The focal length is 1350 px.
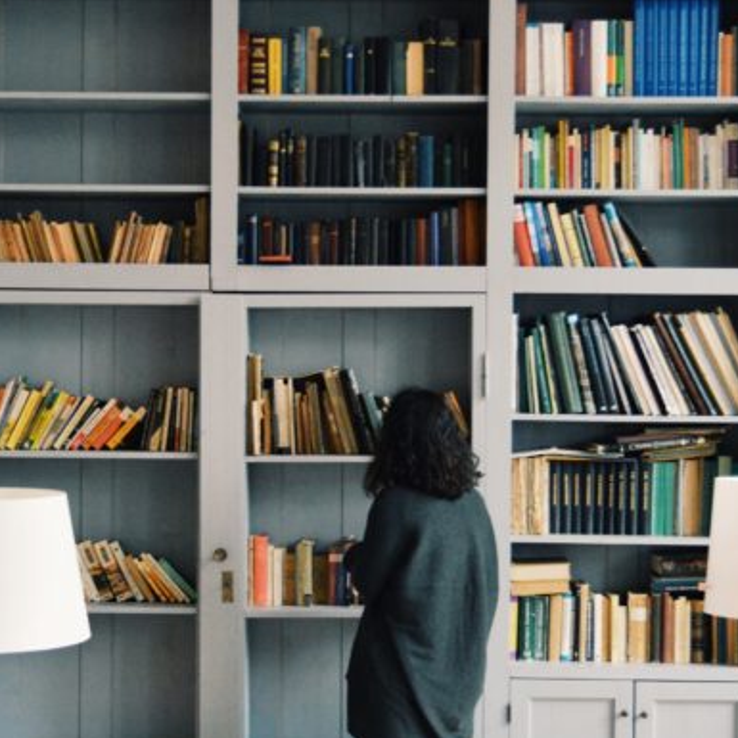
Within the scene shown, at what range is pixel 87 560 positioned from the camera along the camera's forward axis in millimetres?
4288

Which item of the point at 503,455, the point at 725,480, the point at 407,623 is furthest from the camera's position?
the point at 503,455

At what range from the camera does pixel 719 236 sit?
4595 millimetres

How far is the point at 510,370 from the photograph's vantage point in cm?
422

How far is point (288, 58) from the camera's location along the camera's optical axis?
4.34m

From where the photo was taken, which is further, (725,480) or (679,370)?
(679,370)

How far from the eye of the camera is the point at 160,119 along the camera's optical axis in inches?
179

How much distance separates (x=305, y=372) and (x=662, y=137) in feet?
4.48

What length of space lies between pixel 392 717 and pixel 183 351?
1.66m

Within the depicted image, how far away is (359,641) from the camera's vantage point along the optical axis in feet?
11.4

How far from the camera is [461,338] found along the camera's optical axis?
180 inches

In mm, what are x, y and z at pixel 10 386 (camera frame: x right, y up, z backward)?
(-1150, -54, -4289)

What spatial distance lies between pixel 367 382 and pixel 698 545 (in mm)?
1196

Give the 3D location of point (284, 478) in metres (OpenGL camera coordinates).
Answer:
(-0.28, -0.37, -4.52)

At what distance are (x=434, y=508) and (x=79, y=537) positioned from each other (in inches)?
62.7

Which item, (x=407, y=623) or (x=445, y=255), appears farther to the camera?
(x=445, y=255)

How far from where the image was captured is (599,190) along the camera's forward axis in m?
4.28

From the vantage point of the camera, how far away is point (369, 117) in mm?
4545

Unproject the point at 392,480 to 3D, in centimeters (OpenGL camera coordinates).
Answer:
(6, -28, -343)

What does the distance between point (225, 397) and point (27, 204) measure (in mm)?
997

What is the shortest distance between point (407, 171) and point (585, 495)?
1.17 meters

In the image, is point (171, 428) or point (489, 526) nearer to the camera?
point (489, 526)

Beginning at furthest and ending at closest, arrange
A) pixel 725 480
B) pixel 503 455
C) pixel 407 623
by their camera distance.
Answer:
pixel 503 455 > pixel 407 623 > pixel 725 480
